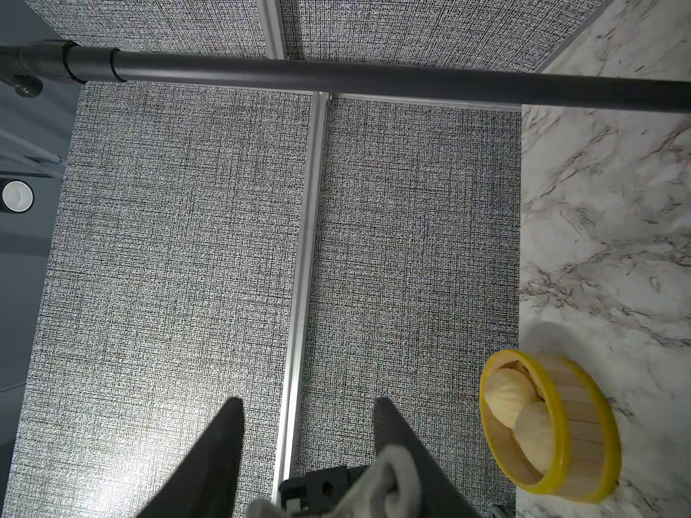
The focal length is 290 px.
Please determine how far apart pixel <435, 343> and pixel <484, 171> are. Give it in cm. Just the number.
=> 34.9
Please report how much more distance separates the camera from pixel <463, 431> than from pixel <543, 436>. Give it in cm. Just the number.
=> 20.3
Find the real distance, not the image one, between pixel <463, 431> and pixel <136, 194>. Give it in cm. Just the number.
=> 80.7
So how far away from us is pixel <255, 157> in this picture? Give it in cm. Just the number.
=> 60.7
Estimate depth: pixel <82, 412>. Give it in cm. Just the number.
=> 52.6
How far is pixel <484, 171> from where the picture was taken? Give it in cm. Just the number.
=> 64.7
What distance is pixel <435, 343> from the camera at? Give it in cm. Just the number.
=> 60.6
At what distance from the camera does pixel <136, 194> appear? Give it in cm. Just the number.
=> 57.5
